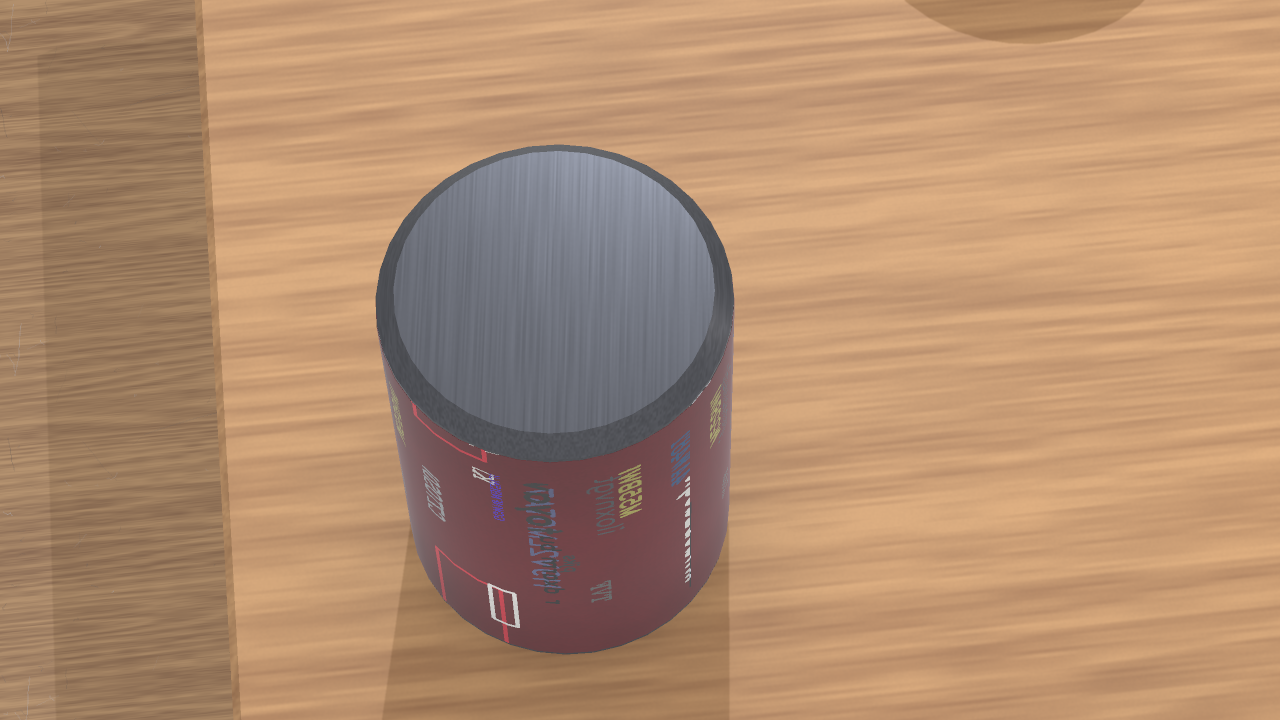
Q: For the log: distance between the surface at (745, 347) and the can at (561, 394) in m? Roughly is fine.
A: 0.14m.
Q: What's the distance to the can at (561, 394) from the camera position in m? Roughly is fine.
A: 0.68m.
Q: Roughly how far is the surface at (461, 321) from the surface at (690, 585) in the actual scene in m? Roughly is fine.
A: 0.11m.
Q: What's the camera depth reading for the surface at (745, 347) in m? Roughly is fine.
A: 0.81m.
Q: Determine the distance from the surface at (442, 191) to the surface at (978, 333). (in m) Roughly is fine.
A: 0.17m.
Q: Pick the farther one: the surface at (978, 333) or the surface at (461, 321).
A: The surface at (978, 333).
